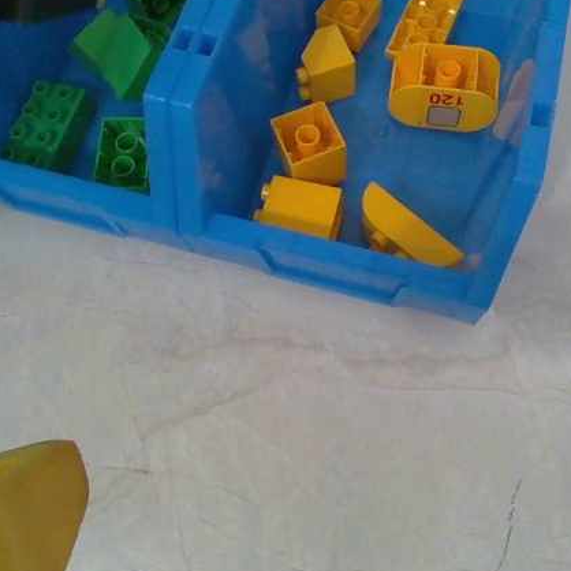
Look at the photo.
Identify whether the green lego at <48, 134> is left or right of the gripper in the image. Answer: left
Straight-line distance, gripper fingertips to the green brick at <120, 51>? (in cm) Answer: 31.9
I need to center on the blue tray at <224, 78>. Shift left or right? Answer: left
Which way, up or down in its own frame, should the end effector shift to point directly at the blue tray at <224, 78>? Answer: up
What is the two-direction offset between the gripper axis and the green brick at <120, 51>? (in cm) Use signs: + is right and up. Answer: [-13.8, 4.6]
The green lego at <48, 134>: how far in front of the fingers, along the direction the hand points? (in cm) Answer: 24.7
